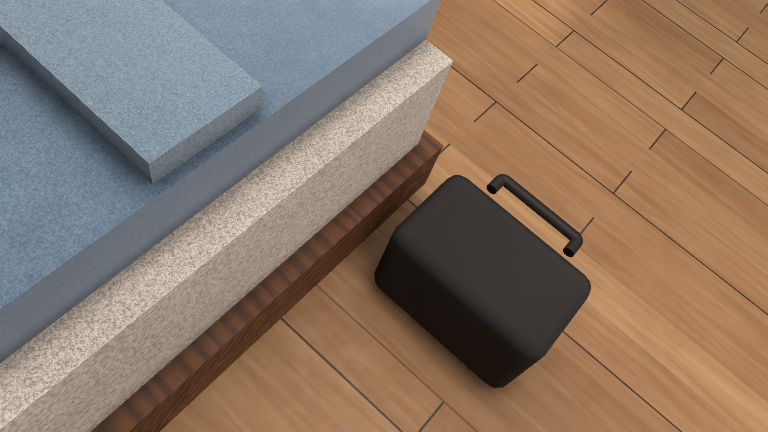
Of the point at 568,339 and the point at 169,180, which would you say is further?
the point at 568,339

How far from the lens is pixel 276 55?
3.960 ft

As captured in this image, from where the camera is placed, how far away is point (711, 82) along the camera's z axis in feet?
8.175

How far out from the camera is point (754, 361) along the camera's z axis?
1.926 m

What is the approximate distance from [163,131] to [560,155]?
146.6cm

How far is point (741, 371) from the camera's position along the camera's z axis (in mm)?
1901

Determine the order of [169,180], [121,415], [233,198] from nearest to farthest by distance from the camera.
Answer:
[169,180], [233,198], [121,415]

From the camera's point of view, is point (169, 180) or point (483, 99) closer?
point (169, 180)

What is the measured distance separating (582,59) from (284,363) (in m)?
1.538

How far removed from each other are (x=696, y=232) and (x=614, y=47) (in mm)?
777

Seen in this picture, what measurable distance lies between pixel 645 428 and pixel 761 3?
6.575 ft

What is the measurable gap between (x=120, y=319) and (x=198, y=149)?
0.970 feet

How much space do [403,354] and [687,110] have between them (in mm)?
1435

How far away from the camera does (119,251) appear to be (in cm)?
104.5

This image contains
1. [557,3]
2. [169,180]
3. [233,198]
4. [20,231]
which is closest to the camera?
[20,231]

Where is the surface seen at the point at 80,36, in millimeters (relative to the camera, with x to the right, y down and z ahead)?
(-483, -286, 1065)

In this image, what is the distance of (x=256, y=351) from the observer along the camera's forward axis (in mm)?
1644

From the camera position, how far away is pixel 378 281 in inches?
68.66

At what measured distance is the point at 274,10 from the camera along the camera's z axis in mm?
1260

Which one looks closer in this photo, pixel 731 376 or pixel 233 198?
pixel 233 198

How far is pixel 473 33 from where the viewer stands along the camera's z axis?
235.9cm

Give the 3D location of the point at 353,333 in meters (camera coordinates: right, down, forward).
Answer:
(-0.078, 0.302, 1.719)

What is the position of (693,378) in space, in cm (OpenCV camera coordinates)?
(86.0, 45.2, 185.8)
